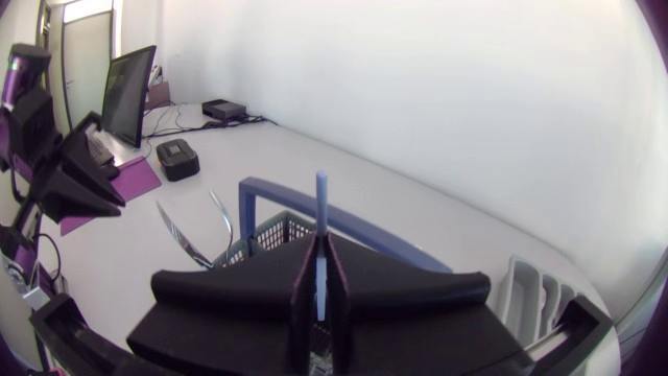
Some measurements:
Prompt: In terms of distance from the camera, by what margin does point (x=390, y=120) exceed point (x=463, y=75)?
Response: By about 182 mm.

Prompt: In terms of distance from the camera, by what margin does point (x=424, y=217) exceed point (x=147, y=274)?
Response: By about 228 mm.

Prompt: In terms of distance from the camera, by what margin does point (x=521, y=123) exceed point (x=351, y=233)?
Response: By about 269 mm.

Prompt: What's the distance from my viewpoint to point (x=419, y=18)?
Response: Point (x=419, y=18) sits about 505 mm away.

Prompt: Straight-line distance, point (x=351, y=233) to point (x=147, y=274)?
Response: Straight line: 380 mm.

